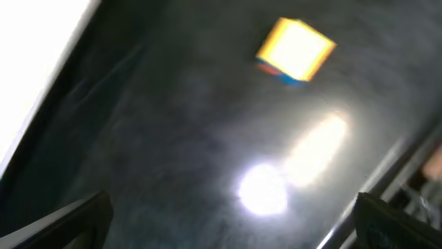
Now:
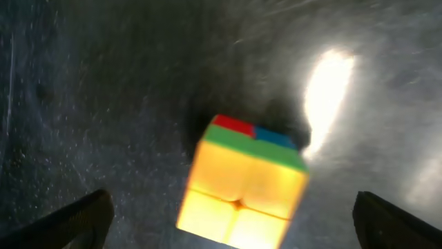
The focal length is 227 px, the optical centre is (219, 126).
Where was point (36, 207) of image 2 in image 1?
[153, 63]
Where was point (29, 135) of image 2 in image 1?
[171, 19]
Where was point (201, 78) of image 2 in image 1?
[275, 11]
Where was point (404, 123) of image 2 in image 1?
[369, 57]
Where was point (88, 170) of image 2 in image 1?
[195, 47]
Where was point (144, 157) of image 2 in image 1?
[231, 46]
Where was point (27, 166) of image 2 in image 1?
[160, 37]
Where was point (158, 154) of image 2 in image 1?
[239, 46]
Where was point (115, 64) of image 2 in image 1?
out of view
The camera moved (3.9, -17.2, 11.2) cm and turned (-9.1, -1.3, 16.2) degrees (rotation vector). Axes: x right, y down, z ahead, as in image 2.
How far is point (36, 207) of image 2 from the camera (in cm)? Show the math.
In image 1: (153, 63)
Lens distortion: small
Corrected for the turn = (153, 63) rotated by (9.1, 1.3, -16.2) degrees = (134, 45)
Disparity in y = 45 - 207 = -162 px
Pixels from centre = 45 - 126 = -81 px
Depth = (focal length * move down - pixels from centre * move ahead) / disparity = (227 * (-17.2) - (-81) * 11.2) / (-162) = (-3904.4 - (-907.2)) / (-162) = -2997.2 / (-162) = 18.5 cm
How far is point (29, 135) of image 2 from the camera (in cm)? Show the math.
In image 1: (171, 19)
Lens distortion: small
Corrected for the turn = (171, 19) rotated by (9.1, 1.3, -16.2) degrees = (137, -8)
Disparity in y = -8 - 135 = -143 px
Pixels from centre = -8 - 126 = -134 px
Depth = (focal length * move down - pixels from centre * move ahead) / disparity = (227 * (-17.2) - (-134) * 11.2) / (-143) = (-3904.4 - (-1500.8)) / (-143) = -2403.6 / (-143) = 16.8 cm
